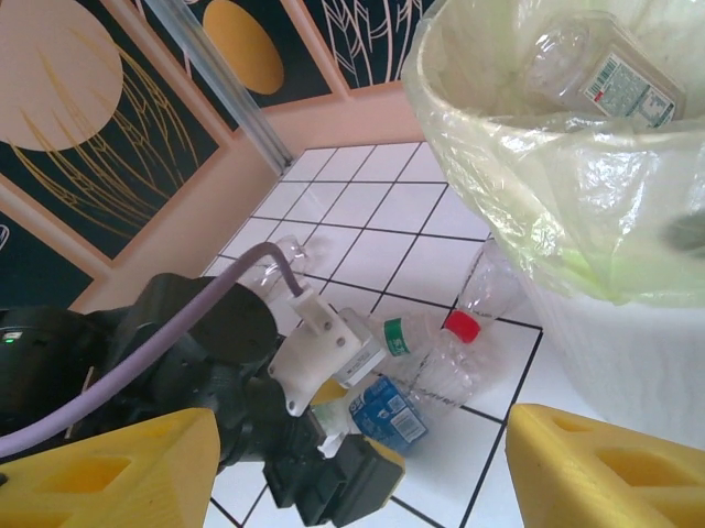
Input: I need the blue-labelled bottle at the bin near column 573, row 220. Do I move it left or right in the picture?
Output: right
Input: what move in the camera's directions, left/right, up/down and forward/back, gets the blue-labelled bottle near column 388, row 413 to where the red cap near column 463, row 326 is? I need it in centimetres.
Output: right by 7.4 cm / up by 6.9 cm / forward by 4.1 cm
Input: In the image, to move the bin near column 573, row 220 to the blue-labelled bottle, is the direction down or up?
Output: down
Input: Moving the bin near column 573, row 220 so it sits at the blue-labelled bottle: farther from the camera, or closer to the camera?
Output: farther
